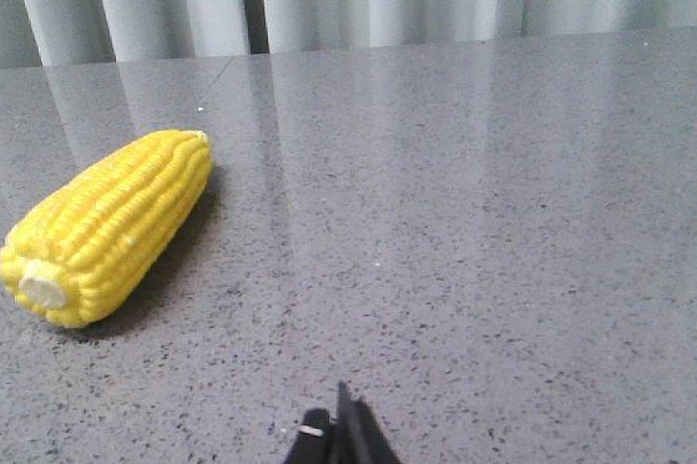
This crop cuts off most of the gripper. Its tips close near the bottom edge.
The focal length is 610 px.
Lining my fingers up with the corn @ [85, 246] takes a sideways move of 9.6 centimeters to the left.
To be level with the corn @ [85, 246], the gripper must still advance 12.5 centimeters.
